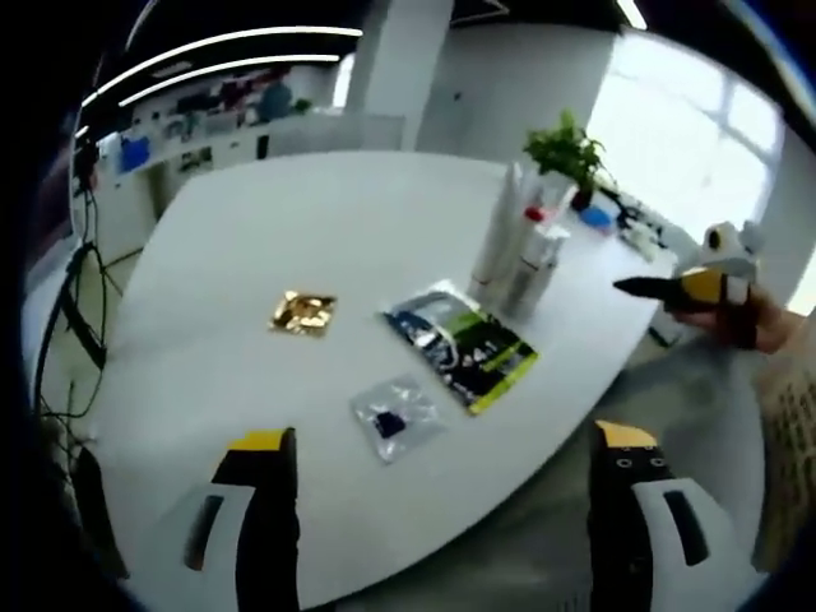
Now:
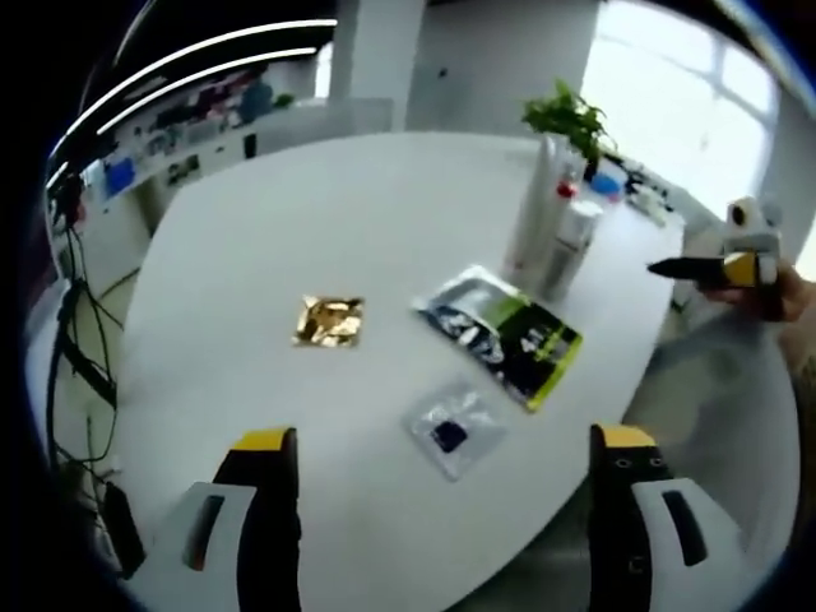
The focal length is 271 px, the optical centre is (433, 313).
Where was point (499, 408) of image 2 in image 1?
[442, 407]
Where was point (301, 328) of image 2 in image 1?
[278, 316]
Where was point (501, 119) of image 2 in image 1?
[507, 147]
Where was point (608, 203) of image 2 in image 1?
[599, 236]
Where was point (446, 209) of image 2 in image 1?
[430, 228]
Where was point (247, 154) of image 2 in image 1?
[259, 155]
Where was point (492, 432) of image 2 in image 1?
[431, 428]
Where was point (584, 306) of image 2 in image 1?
[545, 325]
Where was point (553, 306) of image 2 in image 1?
[514, 323]
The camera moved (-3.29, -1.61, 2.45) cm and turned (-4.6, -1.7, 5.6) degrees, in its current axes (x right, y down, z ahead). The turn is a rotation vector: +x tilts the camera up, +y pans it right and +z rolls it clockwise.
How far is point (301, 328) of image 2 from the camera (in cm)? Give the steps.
In image 1: (278, 316)
Lens distortion: too large to triangulate
Depth ≈ 24.3 cm
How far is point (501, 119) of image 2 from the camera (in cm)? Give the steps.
In image 1: (507, 147)
Lens distortion: too large to triangulate
Depth ≈ 208.2 cm
